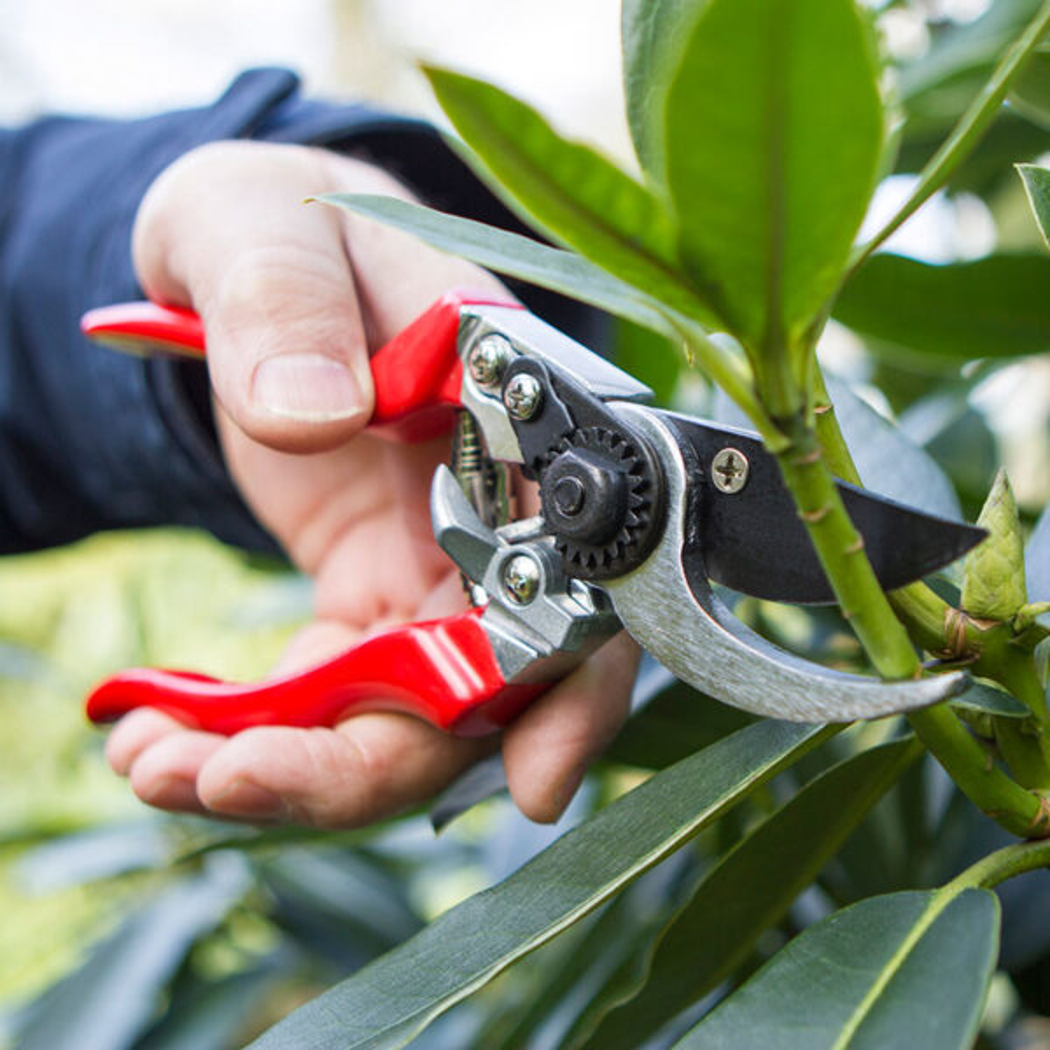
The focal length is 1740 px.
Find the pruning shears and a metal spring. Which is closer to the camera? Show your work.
Pruning shears: at (566, 553), depth: about 36.7 cm
Metal spring: at (480, 485), depth: about 41.3 cm
Comparison: 36.7 < 41.3
Closer to the camera: pruning shears
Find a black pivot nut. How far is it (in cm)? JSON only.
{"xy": [585, 497], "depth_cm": 35.4}
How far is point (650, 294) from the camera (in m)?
0.281
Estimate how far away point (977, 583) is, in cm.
31.3
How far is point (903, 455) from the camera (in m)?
0.384
